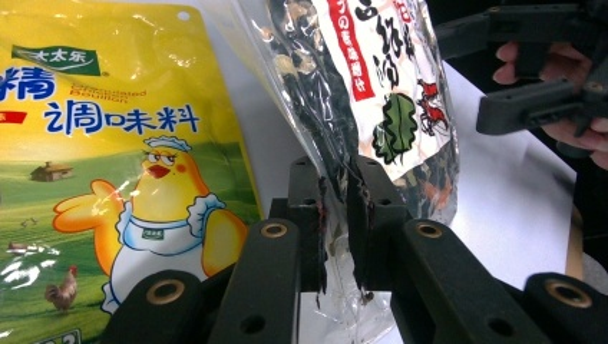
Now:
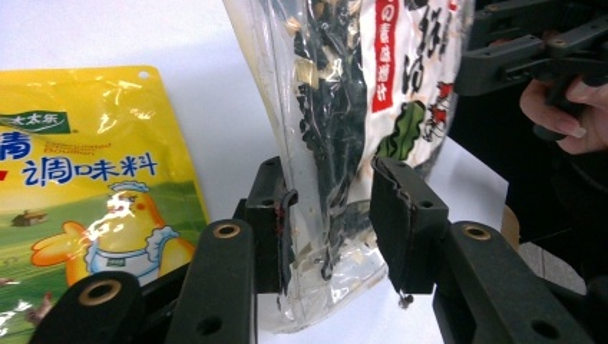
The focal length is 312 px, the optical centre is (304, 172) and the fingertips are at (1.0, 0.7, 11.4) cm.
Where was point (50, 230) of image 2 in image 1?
[76, 188]
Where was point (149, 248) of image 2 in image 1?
[192, 219]
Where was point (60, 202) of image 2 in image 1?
[88, 156]
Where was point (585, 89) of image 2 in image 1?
out of view
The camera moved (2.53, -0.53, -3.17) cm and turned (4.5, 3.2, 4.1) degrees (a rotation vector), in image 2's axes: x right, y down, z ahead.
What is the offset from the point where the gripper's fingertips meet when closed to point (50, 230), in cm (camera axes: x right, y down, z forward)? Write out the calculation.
Same point in image 1: (76, 188)
Lens distortion: small
Without the rotation = (76, 188) rotated by (-4.5, -3.2, -4.1) degrees = (48, 232)
Disparity in x = 48 - 50 = -2 px, too small to triangulate
Estimated depth ~ 13.5 cm
Right of the camera = (x - centre x) * depth / focal length = (50 - 304) * 13.5 / 312 = -11.0 cm
Down from the camera = (y - centre y) * depth / focal length = (230 - 172) * 13.5 / 312 = 2.5 cm
From the fingertips = (right, down, depth) - fingertips = (-11.0, 2.5, 13.5) - (1.0, 0.7, 11.4) = (-12.0, 1.8, 2.1) cm
Between the fingers? no
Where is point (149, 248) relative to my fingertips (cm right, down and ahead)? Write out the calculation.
Same point in image 1: (192, 219)
Lens distortion: small
Without the rotation = (192, 219) rotated by (-4.5, -3.2, -4.1) degrees = (175, 255)
Disparity in x = 175 - 149 = 26 px
Pixels from centre = 175 - 304 = -129 px
Depth = (focal length * move right - pixels from centre * move ahead) / disparity = (312 * 2.53 - (-129) * (-3.17)) / 26 = (789.36 - 408.93) / 26 = 380.43 / 26 = 14.6 cm
Right of the camera = (x - centre x) * depth / focal length = (149 - 304) * 14.6 / 312 = -7.3 cm
Down from the camera = (y - centre y) * depth / focal length = (248 - 172) * 14.6 / 312 = 3.6 cm
From the fingertips = (right, down, depth) - fingertips = (-7.3, 3.6, 14.6) - (1.0, 0.7, 11.4) = (-8.3, 2.9, 3.2) cm
Between the fingers? no
